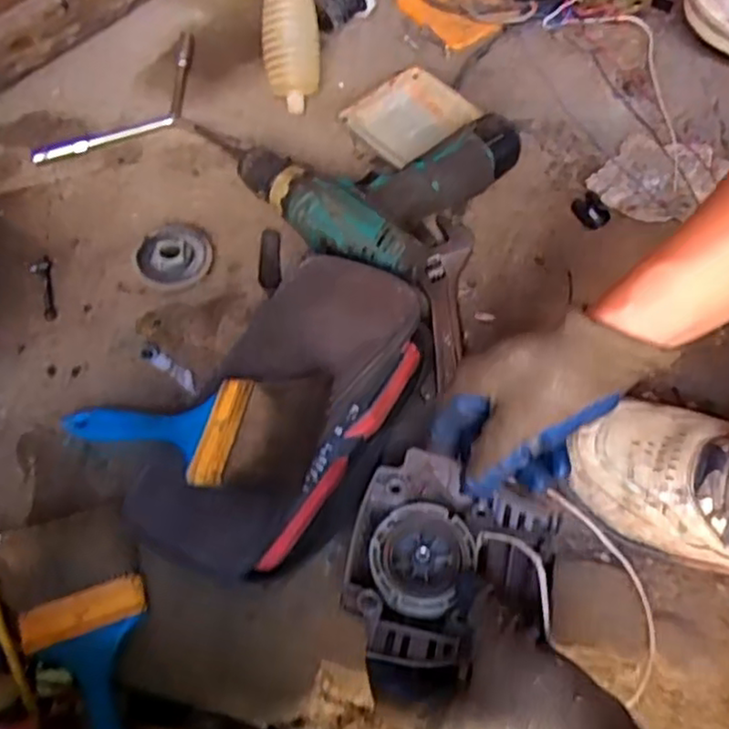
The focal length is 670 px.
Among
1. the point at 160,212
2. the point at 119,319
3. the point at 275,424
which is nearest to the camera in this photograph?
the point at 275,424

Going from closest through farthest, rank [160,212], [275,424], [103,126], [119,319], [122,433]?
[275,424], [122,433], [119,319], [160,212], [103,126]

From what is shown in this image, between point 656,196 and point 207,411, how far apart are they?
462 millimetres

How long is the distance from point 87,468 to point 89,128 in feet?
1.159

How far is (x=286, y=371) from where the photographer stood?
458mm

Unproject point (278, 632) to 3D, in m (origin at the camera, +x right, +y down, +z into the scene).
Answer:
(-0.056, 0.174, 0.436)

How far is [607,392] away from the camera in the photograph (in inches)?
13.91

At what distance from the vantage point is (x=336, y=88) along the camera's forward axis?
692 mm

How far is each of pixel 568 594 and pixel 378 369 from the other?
195 mm

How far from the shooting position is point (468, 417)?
40.6 centimetres

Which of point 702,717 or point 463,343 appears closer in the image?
point 702,717

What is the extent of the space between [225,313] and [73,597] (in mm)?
234

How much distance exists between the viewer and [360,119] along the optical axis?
650 millimetres

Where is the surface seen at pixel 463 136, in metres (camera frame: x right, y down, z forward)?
(0.085, -0.197, 0.581)

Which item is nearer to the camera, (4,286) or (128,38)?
(4,286)

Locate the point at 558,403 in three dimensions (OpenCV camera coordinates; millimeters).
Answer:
(102, 21, 353)

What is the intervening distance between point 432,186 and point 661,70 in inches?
13.49

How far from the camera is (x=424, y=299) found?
0.547 m

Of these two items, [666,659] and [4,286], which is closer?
[666,659]

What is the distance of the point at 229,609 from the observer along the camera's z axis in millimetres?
441

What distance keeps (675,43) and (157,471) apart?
71.8 cm

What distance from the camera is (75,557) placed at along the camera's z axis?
0.434m

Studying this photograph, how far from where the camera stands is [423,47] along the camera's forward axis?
0.723 meters
